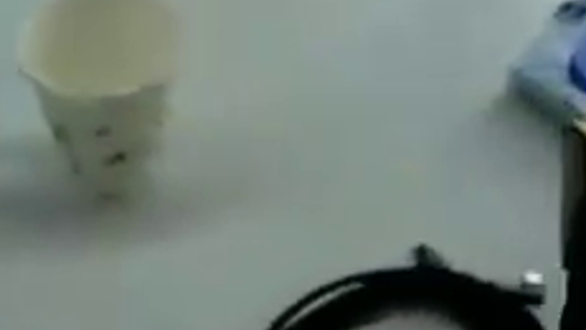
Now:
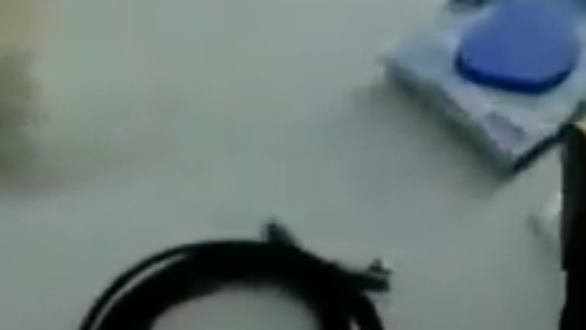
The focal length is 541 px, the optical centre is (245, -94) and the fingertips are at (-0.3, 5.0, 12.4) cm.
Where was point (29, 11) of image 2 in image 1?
[158, 33]
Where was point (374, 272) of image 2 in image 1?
[526, 288]
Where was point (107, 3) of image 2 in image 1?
[213, 21]
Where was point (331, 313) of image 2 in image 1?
out of view
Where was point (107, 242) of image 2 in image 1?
[251, 276]
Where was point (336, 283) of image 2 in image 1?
[496, 302]
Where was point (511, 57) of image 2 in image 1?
out of view
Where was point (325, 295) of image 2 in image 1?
[482, 318]
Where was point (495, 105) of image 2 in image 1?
out of view
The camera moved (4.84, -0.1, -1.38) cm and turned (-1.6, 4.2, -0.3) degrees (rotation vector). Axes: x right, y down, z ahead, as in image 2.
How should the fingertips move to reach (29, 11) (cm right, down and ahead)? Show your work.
In image 1: (158, 33)
Lens distortion: too large to triangulate
Depth ~ 23.1 cm
Right of the camera ~ -9.9 cm
Down from the camera ~ 4.8 cm
From the fingertips = (right, down, depth) - fingertips = (-9.9, 4.8, 23.1) - (-0.3, 5.0, 12.4) = (-9.6, -0.2, 10.7) cm
Between the fingers? no
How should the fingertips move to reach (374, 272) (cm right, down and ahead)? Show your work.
In image 1: (526, 288)
Lens distortion: too large to triangulate
Depth ~ 18.4 cm
Right of the camera ~ 5.4 cm
Down from the camera ~ 15.4 cm
From the fingertips = (right, down, depth) - fingertips = (5.4, 15.4, 18.4) - (-0.3, 5.0, 12.4) = (5.7, 10.4, 6.0) cm
Between the fingers? no
